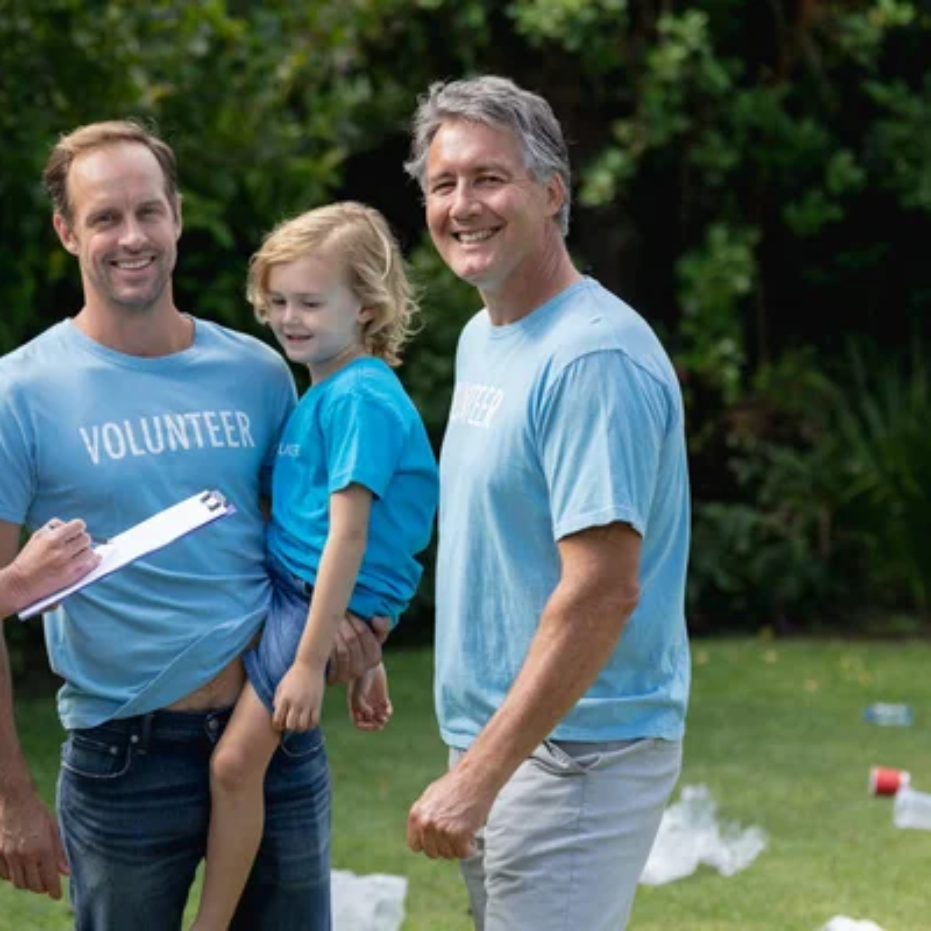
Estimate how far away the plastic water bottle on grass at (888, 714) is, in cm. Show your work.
Endpoints: (863, 714), (913, 716)
True size ≈ 20.6 cm
Size in the image = √((913 - 863)² + (716 - 714)²) = 50 px
Focal length ≈ 2120 px
Depth = focal length · true size / size in the image = 2120 · 20.6 / 50 = 873.4 cm
